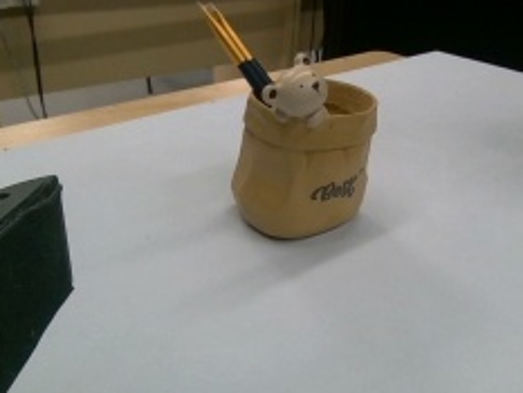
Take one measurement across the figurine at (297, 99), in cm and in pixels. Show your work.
Actual size ≈ 3.1 cm
Opposite edges: (278, 119), (321, 76)
Size in pixels = √((321 - 278)² + (119 - 76)²) = 61 px
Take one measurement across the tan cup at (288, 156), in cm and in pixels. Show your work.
Actual size ≈ 7.5 cm
Opposite edges: (241, 149), (366, 168)
Size in pixels = √((366 - 241)² + (168 - 149)²) = 126 px
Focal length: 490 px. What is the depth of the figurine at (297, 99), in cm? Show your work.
Distance from the camera = focal length · actual size / size in pixels = 490 · 3.1 / 61 = 24.9 cm
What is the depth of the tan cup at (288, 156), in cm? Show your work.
Distance from the camera = focal length · actual size / size in pixels = 490 · 7.5 / 126 = 29.2 cm
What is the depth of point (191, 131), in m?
0.435
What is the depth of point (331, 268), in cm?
27.4
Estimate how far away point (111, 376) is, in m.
0.206
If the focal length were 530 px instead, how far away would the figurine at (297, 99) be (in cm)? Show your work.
Distance from the camera = focal length · actual size / size in pixels = 530 · 3.1 / 61 = 26.9 cm
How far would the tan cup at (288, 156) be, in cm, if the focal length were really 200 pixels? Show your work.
Distance from the camera = focal length · actual size / size in pixels = 200 · 7.5 / 126 = 11.9 cm
